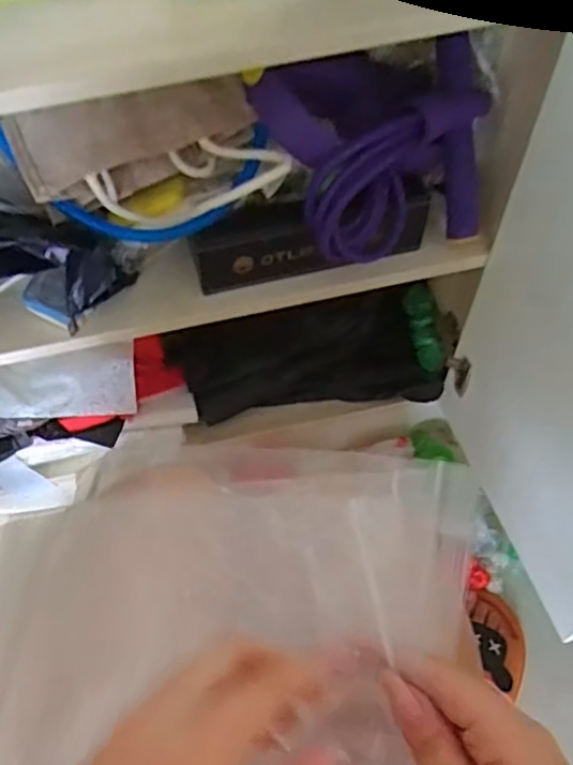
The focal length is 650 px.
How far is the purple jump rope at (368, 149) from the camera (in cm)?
62.9
